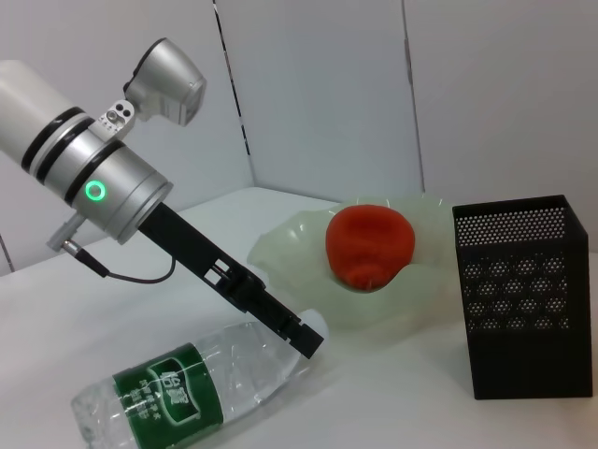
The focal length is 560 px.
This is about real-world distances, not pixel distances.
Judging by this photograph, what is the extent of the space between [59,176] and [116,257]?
0.450 meters

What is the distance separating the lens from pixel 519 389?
1.170 ft

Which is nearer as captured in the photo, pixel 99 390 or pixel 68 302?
pixel 99 390

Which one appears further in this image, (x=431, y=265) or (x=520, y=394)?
(x=431, y=265)

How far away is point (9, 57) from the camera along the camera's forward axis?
0.752 m

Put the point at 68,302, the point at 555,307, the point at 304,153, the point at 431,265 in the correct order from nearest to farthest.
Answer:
the point at 555,307, the point at 431,265, the point at 68,302, the point at 304,153

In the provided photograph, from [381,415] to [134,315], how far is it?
31.4cm

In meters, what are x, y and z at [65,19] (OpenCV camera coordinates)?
(-0.327, -0.282, 0.781)

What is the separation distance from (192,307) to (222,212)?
32.1 cm

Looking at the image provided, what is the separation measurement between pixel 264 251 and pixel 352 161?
0.255 metres

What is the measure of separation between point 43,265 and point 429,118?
1.811 ft

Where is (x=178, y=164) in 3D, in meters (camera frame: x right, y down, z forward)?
(-0.205, -0.100, 0.919)

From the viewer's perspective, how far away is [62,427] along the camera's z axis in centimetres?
42.2

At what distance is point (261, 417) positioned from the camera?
388 millimetres

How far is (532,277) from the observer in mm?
329

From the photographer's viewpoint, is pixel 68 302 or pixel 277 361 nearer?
pixel 277 361

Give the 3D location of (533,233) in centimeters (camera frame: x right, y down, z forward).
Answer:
(15.4, 0.5, 38.4)

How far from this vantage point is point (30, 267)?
790mm

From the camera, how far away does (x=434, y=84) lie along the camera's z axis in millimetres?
602

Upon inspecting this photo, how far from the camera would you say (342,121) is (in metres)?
0.745

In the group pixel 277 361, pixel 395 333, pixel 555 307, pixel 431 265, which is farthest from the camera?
pixel 431 265

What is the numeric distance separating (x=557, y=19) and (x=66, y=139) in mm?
396

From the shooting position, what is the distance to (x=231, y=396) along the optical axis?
14.89 inches
